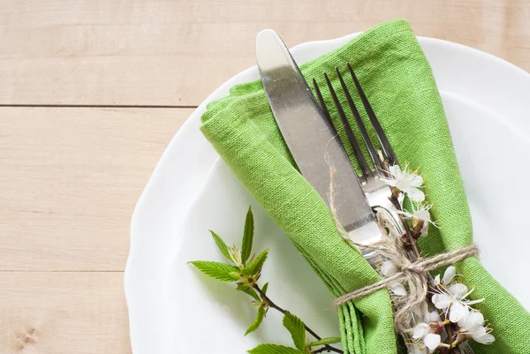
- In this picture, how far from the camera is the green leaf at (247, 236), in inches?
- 14.0 inches.
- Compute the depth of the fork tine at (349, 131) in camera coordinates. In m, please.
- 0.362 metres.
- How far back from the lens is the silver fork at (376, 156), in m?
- 0.361 metres.
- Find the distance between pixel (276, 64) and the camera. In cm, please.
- 36.0 centimetres.
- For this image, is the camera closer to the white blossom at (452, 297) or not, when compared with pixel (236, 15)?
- Yes.
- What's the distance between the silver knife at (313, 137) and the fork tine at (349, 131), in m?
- 0.020 metres.
